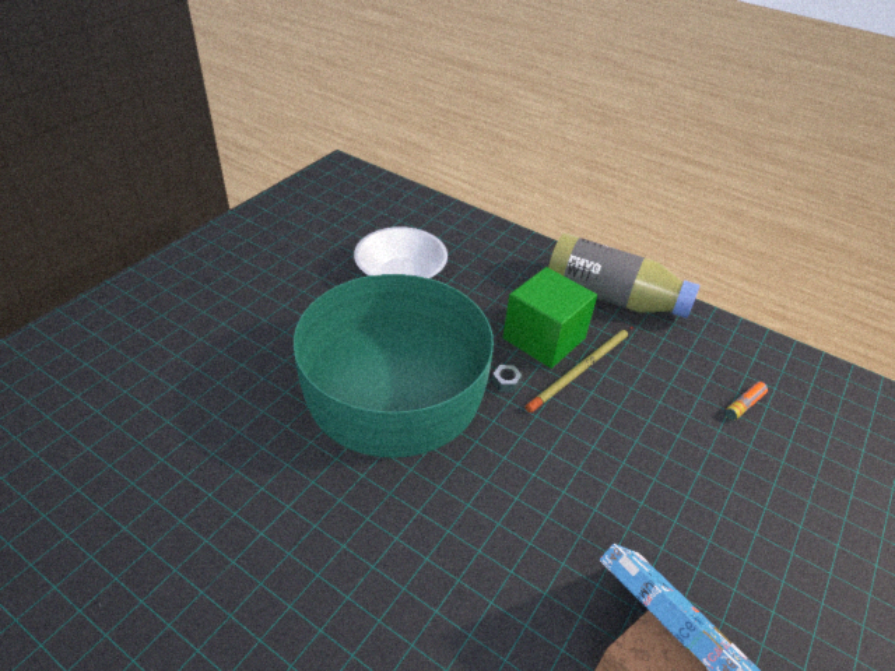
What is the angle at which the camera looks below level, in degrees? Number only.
44
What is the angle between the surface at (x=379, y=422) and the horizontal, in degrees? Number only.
89
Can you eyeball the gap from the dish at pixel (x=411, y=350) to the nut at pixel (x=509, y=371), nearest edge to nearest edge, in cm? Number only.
0.7
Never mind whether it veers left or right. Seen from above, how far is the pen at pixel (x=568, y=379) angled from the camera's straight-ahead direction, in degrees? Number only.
43
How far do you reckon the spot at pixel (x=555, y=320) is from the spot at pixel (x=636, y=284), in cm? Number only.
10.1
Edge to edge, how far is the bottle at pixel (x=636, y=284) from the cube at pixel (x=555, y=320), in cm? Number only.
2.8
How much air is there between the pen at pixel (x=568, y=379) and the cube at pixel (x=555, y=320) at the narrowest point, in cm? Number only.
1.3
